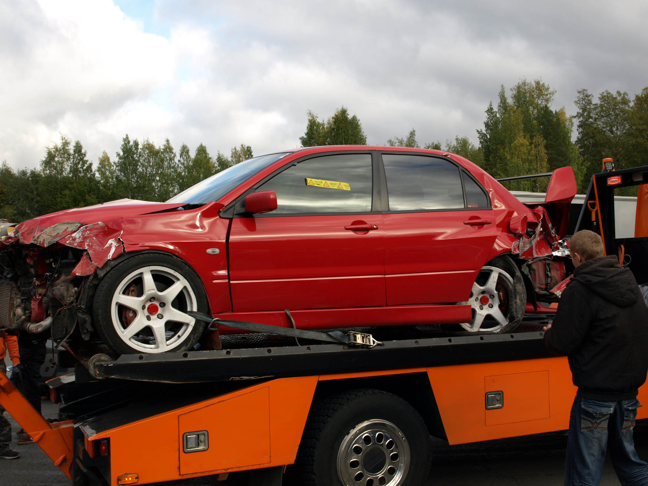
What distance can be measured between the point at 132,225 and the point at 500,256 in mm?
2854

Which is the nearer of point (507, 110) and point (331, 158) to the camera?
point (331, 158)

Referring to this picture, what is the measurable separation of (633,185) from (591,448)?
3.71m

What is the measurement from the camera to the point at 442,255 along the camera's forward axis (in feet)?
13.2

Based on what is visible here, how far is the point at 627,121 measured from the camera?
153 feet

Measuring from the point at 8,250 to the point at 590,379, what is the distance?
3.79 metres

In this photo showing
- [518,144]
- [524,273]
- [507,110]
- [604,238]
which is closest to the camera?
[524,273]

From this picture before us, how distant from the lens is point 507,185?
26.9 m

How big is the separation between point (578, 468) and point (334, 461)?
1.42 m

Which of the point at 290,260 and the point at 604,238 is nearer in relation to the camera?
the point at 290,260

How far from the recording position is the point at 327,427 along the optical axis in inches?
134

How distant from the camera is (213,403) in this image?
10.4 feet

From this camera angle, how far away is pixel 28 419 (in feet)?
11.7

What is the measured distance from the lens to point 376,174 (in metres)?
4.10

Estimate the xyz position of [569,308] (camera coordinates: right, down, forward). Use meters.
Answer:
(1.39, 0.37, 3.05)

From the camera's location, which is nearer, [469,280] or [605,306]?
[605,306]

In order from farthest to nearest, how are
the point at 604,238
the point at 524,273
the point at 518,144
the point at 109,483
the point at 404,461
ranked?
the point at 518,144
the point at 604,238
the point at 524,273
the point at 404,461
the point at 109,483

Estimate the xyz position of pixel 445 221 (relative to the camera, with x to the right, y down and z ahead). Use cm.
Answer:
(92, -16, 410)

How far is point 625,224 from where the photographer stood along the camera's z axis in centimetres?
1196

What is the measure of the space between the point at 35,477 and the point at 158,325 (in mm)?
2597

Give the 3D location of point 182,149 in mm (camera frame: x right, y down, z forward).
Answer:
(-14019, -9245, 53438)

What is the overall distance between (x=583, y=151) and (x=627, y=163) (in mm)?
6096

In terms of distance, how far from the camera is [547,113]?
45.5 meters
